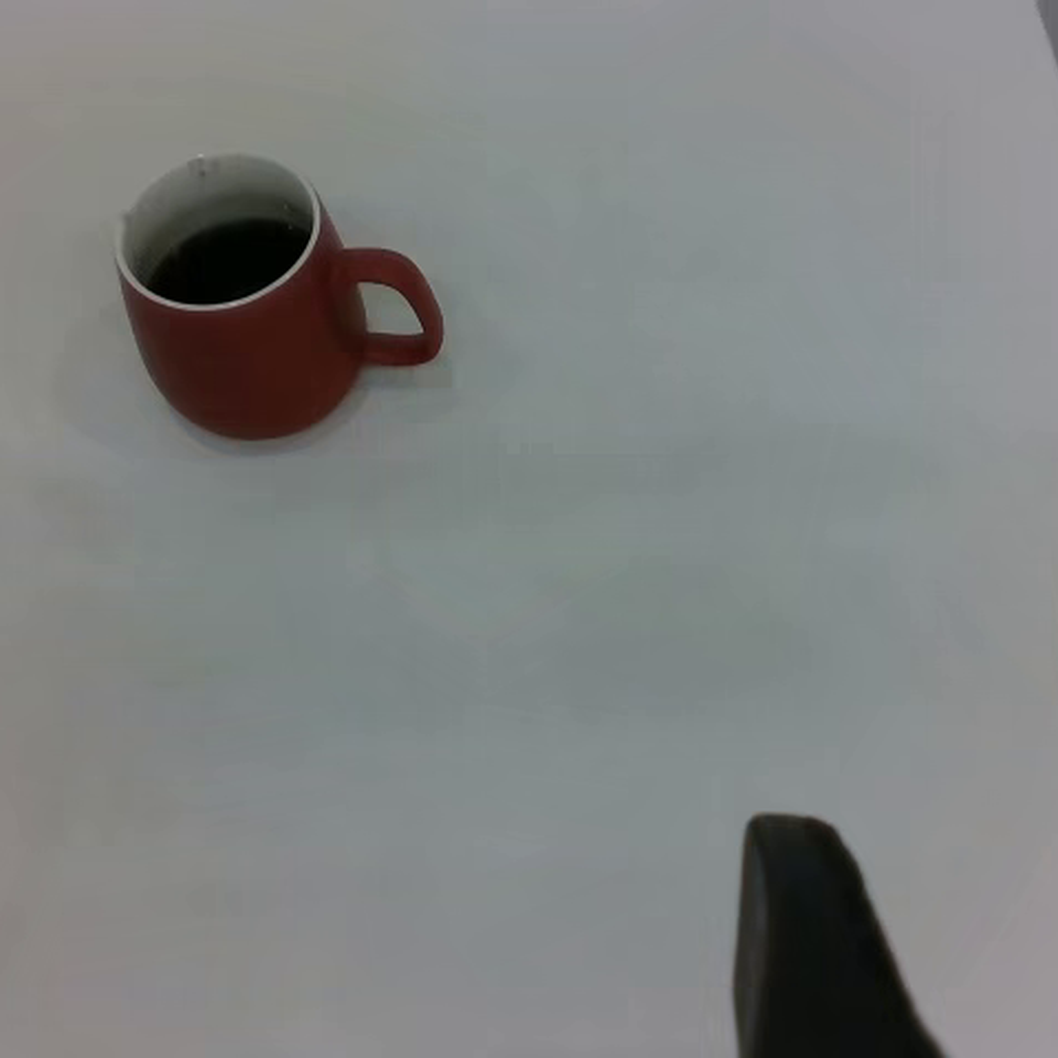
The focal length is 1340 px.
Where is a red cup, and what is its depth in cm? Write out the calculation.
Location: (258, 364)
Edge pixels: (196, 160), (332, 407)
Apparent span = sqrt((332 - 196)^2 + (407 - 160)^2) = 282 px
True span: about 11.4 cm
Distance = focal length * true span / apparent span = 1340 * 11.4 / 282 = 54.2 cm
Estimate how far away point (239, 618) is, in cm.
52.9
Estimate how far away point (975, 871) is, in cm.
47.0
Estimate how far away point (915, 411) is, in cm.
56.2
